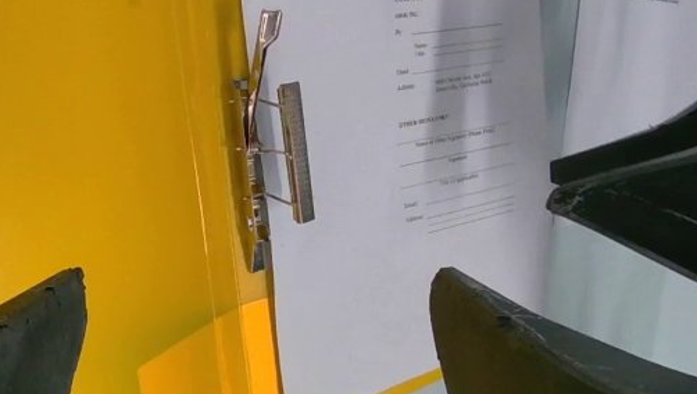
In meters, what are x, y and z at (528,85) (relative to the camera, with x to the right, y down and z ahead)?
(0.120, -0.076, 0.429)

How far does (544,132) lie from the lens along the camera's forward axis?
1.477 feet

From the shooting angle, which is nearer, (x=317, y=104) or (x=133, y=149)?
(x=133, y=149)

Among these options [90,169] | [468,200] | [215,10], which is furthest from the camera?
[468,200]

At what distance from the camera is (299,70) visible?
1.007 feet

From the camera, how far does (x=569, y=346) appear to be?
0.326 ft

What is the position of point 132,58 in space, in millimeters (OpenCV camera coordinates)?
(-91, -59, 243)

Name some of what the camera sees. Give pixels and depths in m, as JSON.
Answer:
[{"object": "clip bar", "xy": [270, 158], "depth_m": 0.300}]

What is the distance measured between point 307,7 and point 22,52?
0.14 m

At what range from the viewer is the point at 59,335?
0.12 metres

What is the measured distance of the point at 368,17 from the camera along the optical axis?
1.081 ft

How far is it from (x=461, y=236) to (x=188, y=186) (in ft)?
0.67

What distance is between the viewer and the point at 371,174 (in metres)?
0.35

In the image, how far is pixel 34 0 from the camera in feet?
0.68

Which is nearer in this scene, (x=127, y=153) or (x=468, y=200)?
(x=127, y=153)

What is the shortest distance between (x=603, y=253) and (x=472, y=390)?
453mm

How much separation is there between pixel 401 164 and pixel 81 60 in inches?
7.79

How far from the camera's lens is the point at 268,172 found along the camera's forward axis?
301mm
